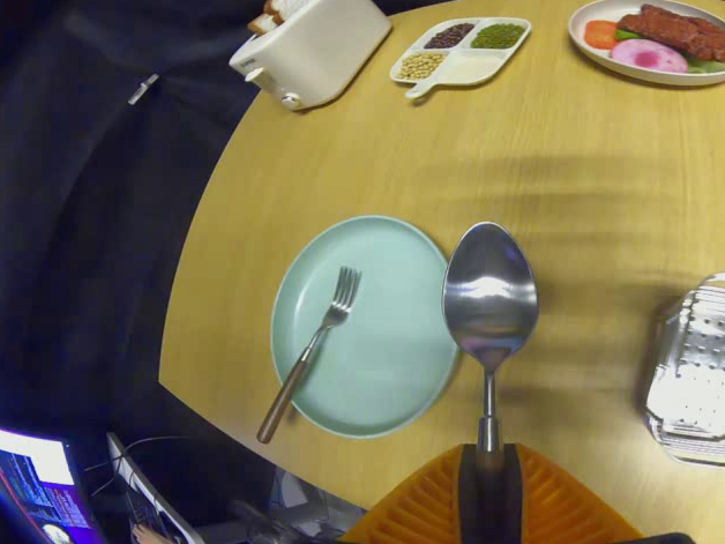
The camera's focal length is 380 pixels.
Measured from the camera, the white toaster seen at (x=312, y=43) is 411 mm away.
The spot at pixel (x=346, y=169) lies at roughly 424 mm from the camera.
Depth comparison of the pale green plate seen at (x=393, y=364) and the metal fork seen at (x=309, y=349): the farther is the metal fork.
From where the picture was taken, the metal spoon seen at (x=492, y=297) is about 133 mm away.
